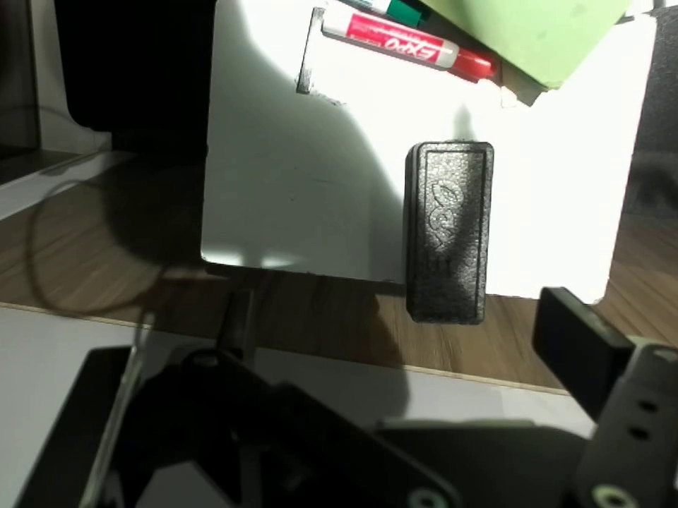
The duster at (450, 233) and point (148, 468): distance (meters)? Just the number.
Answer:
0.29
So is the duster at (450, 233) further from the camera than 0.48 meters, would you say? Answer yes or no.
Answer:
No
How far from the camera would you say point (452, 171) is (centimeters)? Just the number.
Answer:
36
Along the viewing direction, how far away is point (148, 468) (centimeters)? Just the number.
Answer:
11
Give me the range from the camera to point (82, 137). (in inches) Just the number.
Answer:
58
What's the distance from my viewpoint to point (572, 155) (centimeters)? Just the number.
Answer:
38
